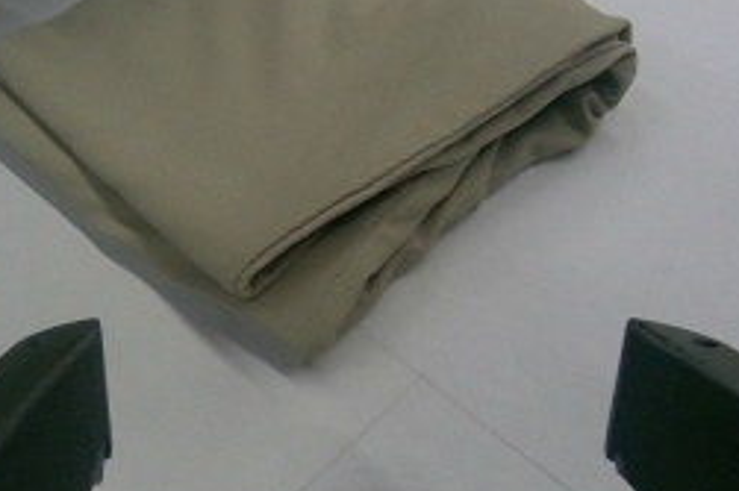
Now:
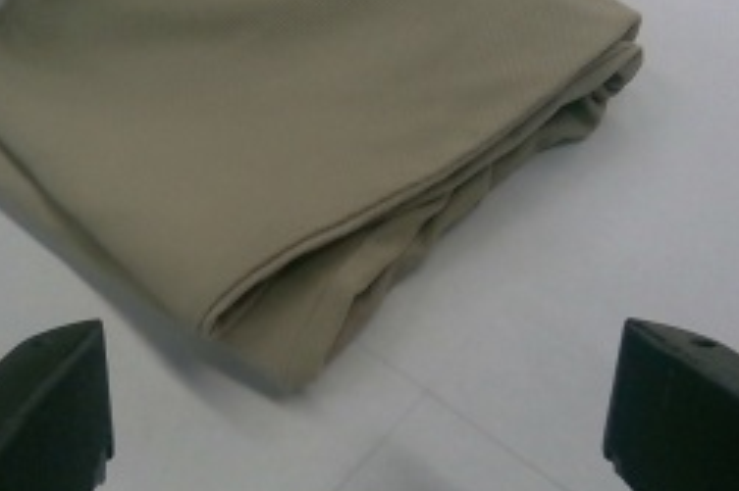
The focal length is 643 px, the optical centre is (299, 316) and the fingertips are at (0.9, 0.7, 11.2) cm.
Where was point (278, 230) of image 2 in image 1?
[309, 197]
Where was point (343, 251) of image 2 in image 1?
[361, 228]
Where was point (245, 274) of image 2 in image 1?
[282, 235]
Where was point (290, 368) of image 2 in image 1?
[306, 337]
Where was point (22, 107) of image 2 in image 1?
[67, 87]
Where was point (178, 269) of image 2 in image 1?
[214, 232]
